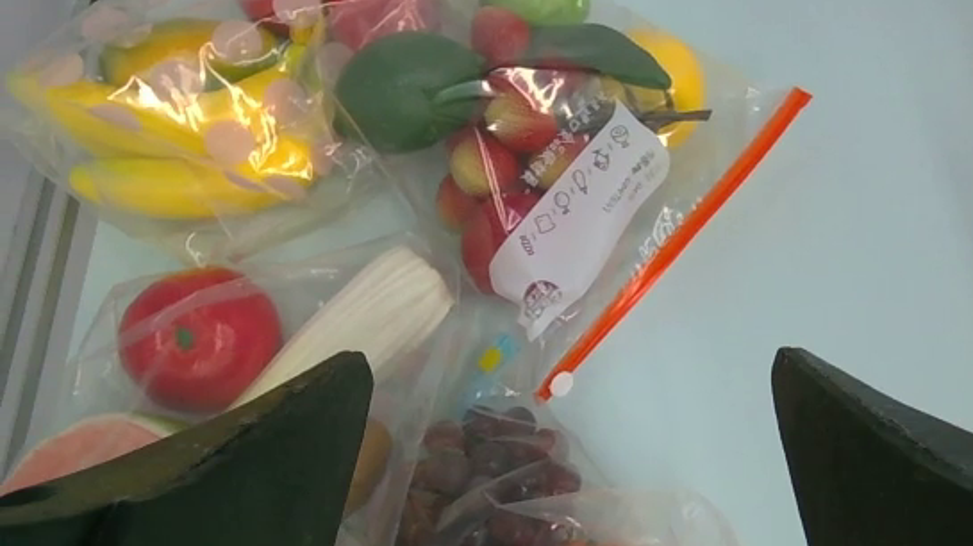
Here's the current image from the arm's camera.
(1) Suppose the red zip strip gets flicked horizontally so it leaves the picture as soon as possible. Does it go left or right?
Solution: Right
(2) As the camera sees it, are both 'the gripper isn't right of the red zip strip' and 'the red zip strip isn't left of the gripper' true?
Solution: Yes
